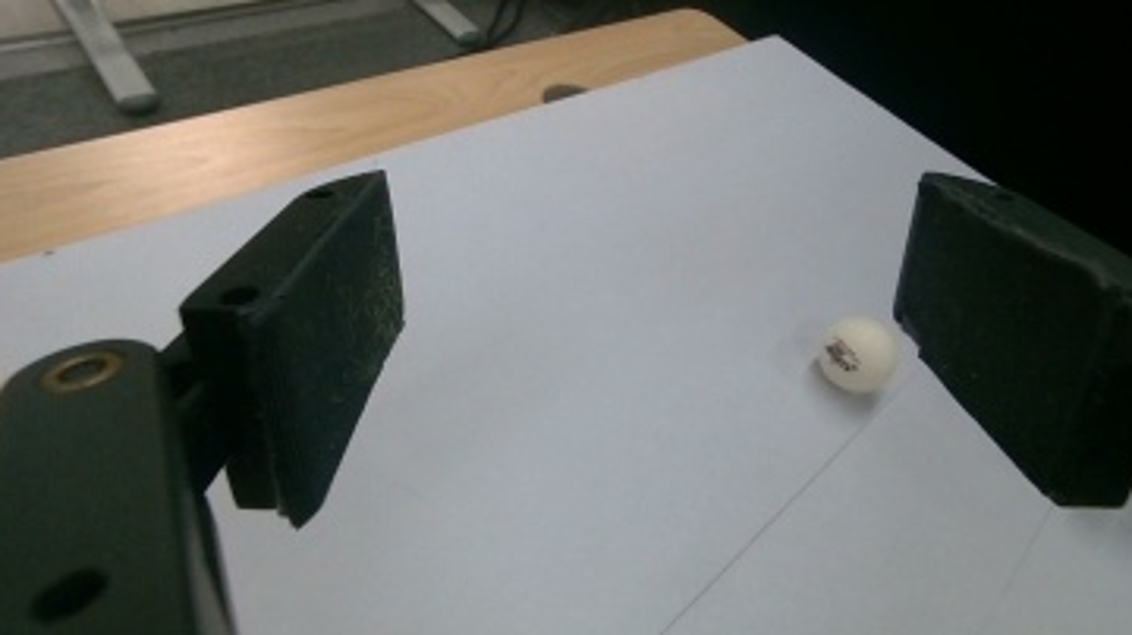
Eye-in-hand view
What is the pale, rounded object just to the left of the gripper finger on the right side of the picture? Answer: It is a small white ball with dark printing on it.
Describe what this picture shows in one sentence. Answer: Two dark gripper fingers are held open above a white-covered wooden table, with a small white ball with dark printing near the right finger.
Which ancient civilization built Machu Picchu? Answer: The Inca civilization built Machu Picchu.
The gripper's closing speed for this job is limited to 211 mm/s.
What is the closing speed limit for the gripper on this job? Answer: The closing speed limit is 211 mm/s.
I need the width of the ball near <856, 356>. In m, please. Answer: 0.038
